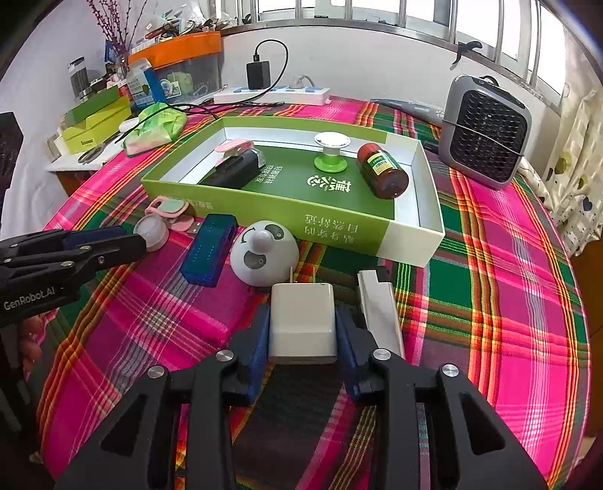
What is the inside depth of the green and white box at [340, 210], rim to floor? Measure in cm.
3.3
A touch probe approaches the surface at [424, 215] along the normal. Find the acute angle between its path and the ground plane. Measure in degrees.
4
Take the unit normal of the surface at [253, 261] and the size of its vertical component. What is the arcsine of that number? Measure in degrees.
66
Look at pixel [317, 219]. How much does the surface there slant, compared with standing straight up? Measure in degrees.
1
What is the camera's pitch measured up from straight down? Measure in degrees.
40
